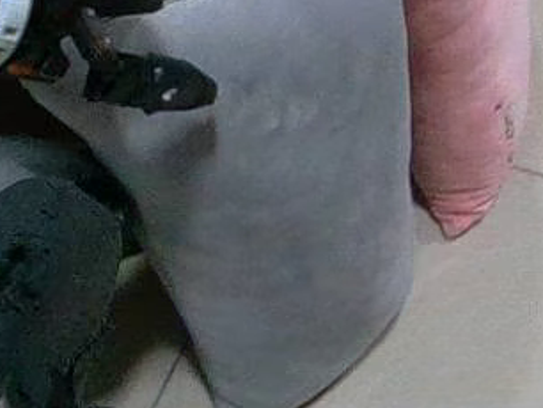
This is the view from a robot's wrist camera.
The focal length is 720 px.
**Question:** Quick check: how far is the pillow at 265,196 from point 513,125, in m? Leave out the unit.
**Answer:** 0.352

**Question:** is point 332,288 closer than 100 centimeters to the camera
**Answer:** Yep

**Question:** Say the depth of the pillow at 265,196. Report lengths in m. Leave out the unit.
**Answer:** 0.482

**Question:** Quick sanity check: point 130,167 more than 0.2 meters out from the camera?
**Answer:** Yep

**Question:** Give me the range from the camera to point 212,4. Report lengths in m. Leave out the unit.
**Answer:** 0.393

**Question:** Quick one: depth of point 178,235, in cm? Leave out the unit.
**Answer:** 49.8

